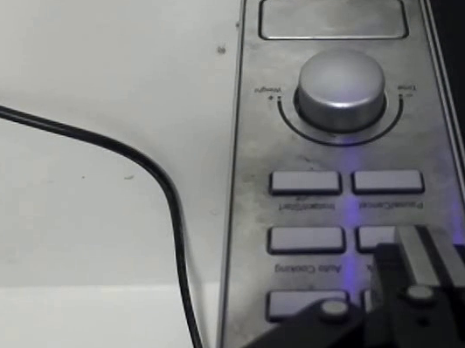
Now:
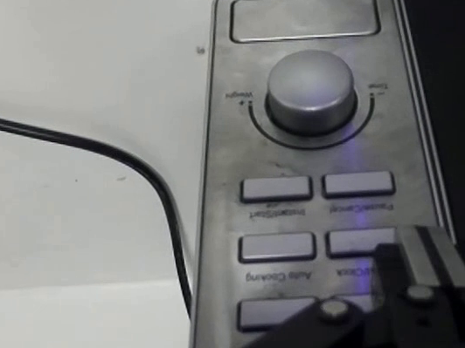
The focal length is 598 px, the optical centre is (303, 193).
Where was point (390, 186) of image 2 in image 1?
[419, 185]
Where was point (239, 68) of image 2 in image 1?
[268, 64]
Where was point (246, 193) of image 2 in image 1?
[276, 185]
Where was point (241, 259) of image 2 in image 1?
[270, 250]
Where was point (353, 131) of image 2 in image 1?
[382, 130]
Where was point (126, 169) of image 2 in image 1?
[135, 167]
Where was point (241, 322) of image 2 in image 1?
[270, 311]
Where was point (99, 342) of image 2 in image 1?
[93, 344]
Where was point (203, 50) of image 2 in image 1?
[224, 49]
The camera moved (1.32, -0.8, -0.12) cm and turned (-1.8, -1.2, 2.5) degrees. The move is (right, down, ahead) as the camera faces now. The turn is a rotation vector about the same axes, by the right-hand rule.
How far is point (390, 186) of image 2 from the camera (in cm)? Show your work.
Same point in image 1: (419, 185)
Lens distortion: small
Corrected for the turn = (419, 185) rotated by (1.8, 1.2, -2.5) degrees = (431, 161)
Parallax in x = 431 - 390 = 41 px
Pixels from centre = 431 - 303 = 128 px
Depth = (focal length * move right - pixels from centre * move ahead) / parallax = (598 * 1.32 - 128 * (-0.12)) / 41 = (789.36 - (-15.36)) / 41 = 804.72 / 41 = 19.6 cm
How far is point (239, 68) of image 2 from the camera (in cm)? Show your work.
Same point in image 1: (268, 64)
Lens distortion: small
Corrected for the turn = (268, 64) rotated by (1.8, 1.2, -2.5) degrees = (274, 46)
Parallax in x = 274 - 239 = 35 px
Pixels from centre = 274 - 303 = -29 px
Depth = (focal length * move right - pixels from centre * move ahead) / parallax = (598 * 1.32 - (-29) * (-0.12)) / 35 = (789.36 - 3.48) / 35 = 785.88 / 35 = 22.5 cm
